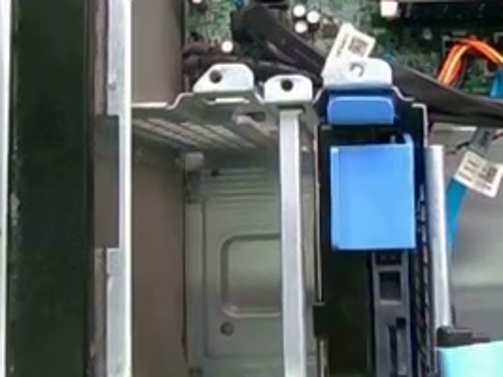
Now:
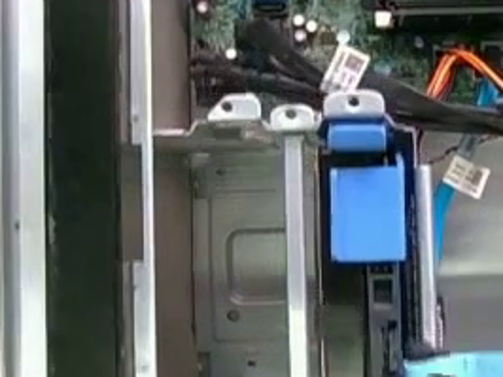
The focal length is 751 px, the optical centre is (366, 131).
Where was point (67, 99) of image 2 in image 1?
[34, 62]
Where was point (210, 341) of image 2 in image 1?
[202, 357]
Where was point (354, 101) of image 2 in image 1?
[357, 69]
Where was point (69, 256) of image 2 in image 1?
[33, 239]
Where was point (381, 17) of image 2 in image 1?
[386, 7]
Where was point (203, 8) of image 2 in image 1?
out of view
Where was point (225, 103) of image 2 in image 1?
[214, 72]
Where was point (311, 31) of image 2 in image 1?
[312, 22]
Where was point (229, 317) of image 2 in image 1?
[223, 330]
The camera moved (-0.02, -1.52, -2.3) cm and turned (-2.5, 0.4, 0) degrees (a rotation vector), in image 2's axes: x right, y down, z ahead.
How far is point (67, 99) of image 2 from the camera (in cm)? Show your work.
In image 1: (34, 62)
Lens distortion: small
Corrected for the turn = (34, 62) rotated by (2.5, -0.4, 0) degrees = (26, 29)
Parallax in y = 29 - 99 = -70 px
Pixels from centre = 29 - 131 = -102 px
Depth = (focal length × move down - pixels from centre × move ahead) / parallax = (751 × (-1.52) - (-102) × (-2.3)) / (-70) = (-1141.52 - 234.6) / (-70) = -1376.12 / (-70) = 19.7 cm
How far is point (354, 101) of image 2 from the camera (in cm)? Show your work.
In image 1: (357, 69)
Lens distortion: small
Corrected for the turn = (357, 69) rotated by (2.5, -0.4, 0) degrees = (352, 36)
Parallax in y = 36 - 101 = -65 px
Pixels from centre = 36 - 131 = -95 px
Depth = (focal length × move down - pixels from centre × move ahead) / parallax = (751 × (-1.52) - (-95) × (-2.3)) / (-65) = (-1141.52 - 218.5) / (-65) = -1360.02 / (-65) = 20.9 cm
